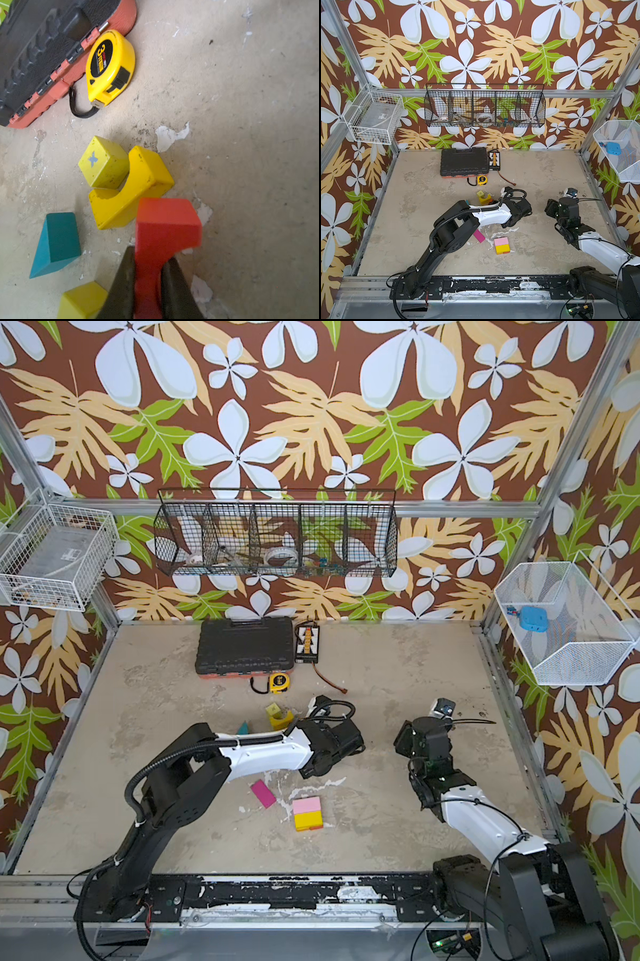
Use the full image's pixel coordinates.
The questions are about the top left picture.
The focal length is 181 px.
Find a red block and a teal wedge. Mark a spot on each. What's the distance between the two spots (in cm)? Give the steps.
Red block: pixel (166, 225), depth ~ 7.0 cm
Teal wedge: pixel (59, 242), depth ~ 16.5 cm
Offset across the image ~ 10.1 cm
Depth offset = 16.5 - 7.0 = 9.5 cm
Straight-line distance = sqrt(offset across the image**2 + depth offset**2) = sqrt(10.1**2 + 9.5**2) = 13.9 cm
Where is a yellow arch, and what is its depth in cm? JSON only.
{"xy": [128, 189], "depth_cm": 12.0}
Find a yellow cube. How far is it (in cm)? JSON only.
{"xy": [104, 162], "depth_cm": 13.6}
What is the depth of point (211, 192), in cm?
11.7
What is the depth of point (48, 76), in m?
0.217
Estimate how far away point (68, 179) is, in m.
0.211
